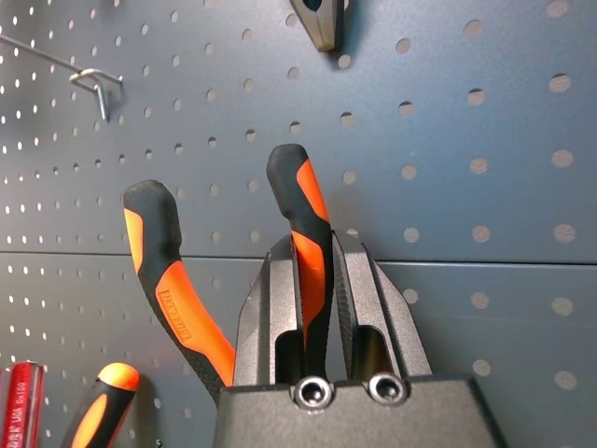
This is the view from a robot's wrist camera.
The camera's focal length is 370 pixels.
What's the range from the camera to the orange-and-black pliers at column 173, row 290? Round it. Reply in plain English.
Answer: About 0.11m from the camera.
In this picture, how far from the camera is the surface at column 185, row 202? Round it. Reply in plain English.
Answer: It's about 0.23m away.
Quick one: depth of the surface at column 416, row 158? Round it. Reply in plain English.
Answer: Roughly 0.17m from the viewpoint.
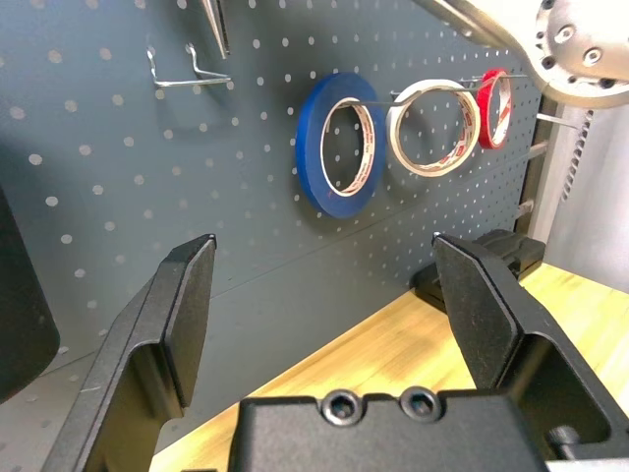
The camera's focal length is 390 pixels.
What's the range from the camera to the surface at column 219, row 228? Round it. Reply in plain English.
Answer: About 0.28m from the camera.
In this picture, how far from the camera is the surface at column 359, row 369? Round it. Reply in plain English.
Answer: It's about 0.41m away.
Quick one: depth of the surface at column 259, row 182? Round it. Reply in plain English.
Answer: Roughly 0.29m from the viewpoint.
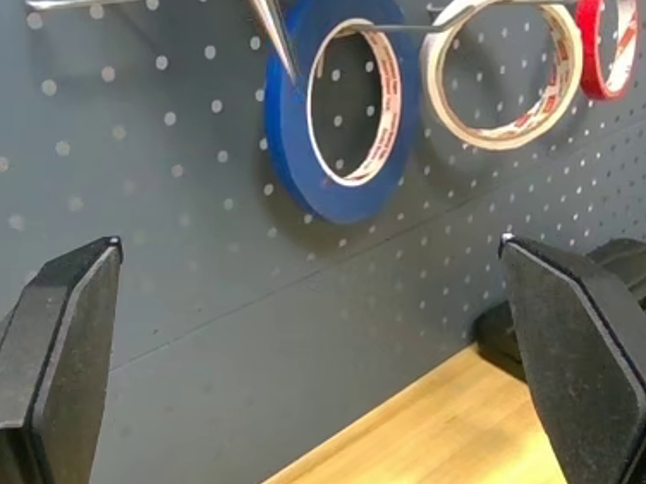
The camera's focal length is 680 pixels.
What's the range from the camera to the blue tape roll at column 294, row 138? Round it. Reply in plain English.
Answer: About 0.31m from the camera.
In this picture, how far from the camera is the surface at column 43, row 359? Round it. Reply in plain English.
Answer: It's about 0.09m away.
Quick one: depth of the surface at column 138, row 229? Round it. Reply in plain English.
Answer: Roughly 0.29m from the viewpoint.
